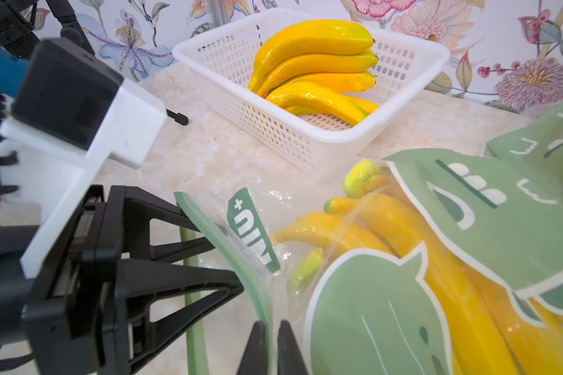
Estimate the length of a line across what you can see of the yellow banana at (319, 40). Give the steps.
Real size: about 16.3 cm
Edges: (254, 65), (361, 25)
Size in pixels = sqrt((361 - 254)^2 + (65 - 25)^2) = 114 px
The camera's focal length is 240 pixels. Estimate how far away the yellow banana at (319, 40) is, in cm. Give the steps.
Depth = focal length * real size / size in pixels = 240 * 16.3 / 114 = 34.3 cm
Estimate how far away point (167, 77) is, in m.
0.57
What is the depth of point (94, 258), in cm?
11.6
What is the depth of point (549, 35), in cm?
35.7
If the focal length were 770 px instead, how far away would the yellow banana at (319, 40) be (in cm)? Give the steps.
Depth = focal length * real size / size in pixels = 770 * 16.3 / 114 = 110.1 cm
